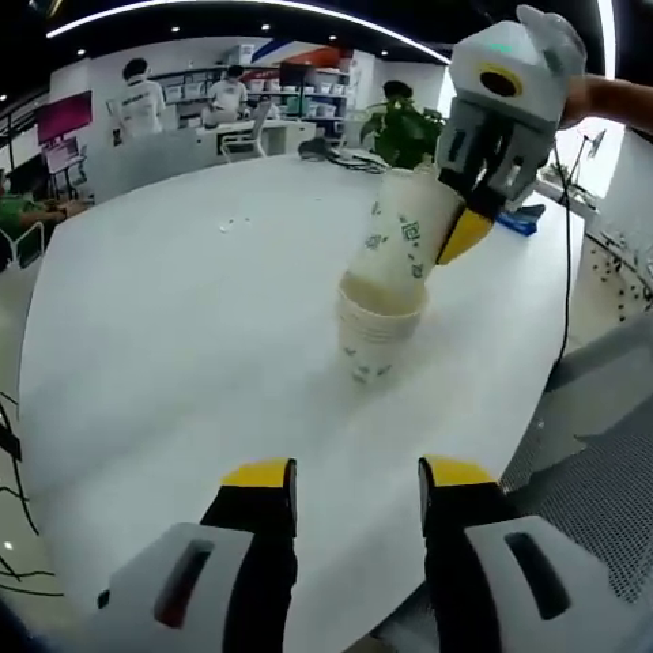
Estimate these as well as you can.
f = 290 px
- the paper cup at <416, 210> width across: 2 inches
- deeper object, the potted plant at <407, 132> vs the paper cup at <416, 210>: the potted plant
